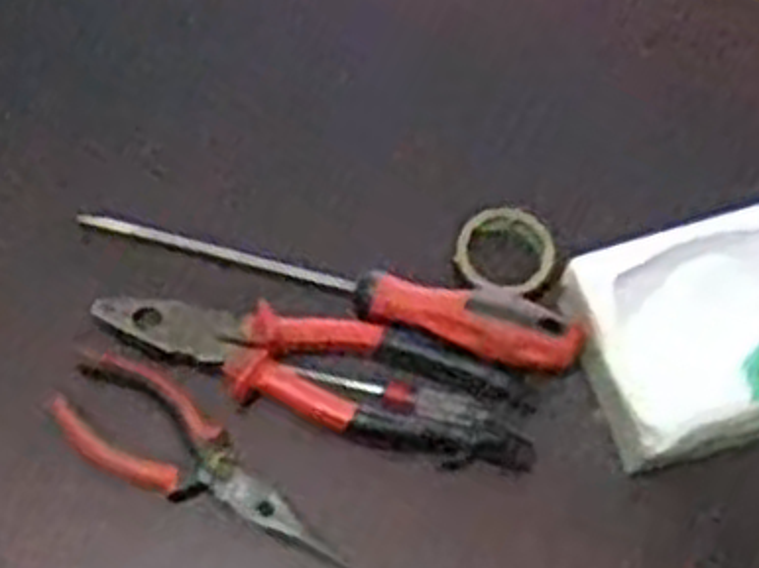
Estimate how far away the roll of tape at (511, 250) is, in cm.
65.8
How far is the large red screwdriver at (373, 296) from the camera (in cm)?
65.0
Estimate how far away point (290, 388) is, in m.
0.620
